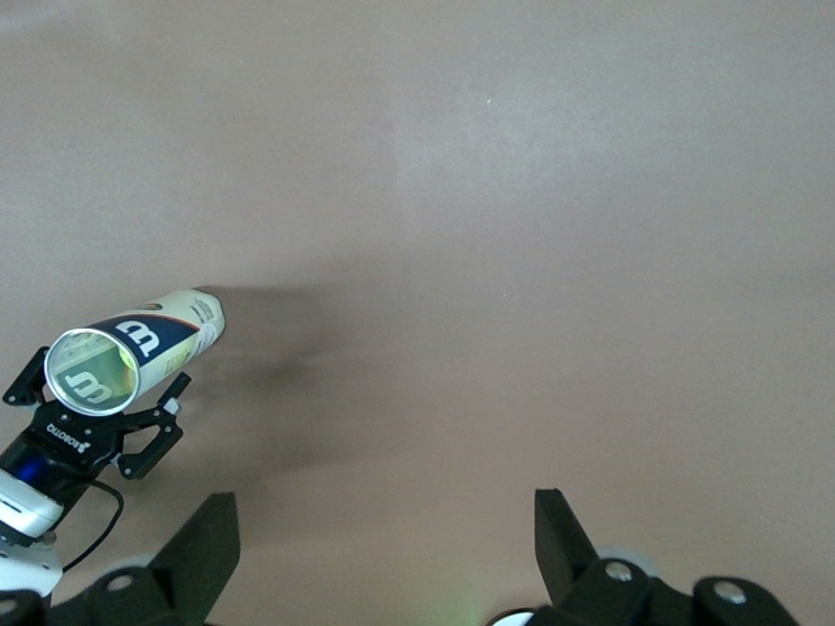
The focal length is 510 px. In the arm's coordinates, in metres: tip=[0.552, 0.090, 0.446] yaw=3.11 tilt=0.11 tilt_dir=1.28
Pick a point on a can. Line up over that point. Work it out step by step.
Can: pixel (102, 364)
Spot straight below the gripper: (418, 283)
Gap right in the image ≈ -0.287 m
Gap up in the image ≈ -0.048 m
Image right, in the arm's axes = (cos(yaw), sin(yaw)) = (cos(3.11), sin(3.11)) = (-1.000, 0.032)
Image up, in the arm's axes = (-sin(yaw), cos(yaw)) = (-0.032, -1.000)
Move = gap right × image right + gap up × image up = -0.287 × (-1.000, 0.032) + (-0.048) × (-0.032, -1.000) = (0.289, 0.039) m
Goal = tip + move = (0.552, 0.090) + (0.289, 0.039) = (0.841, 0.129) m
Distance to move = √(0.289² + 0.039²) = 0.292 m
Lined up to begin with (within 0.02 m)? 0.292 ≥ 0.02, so no
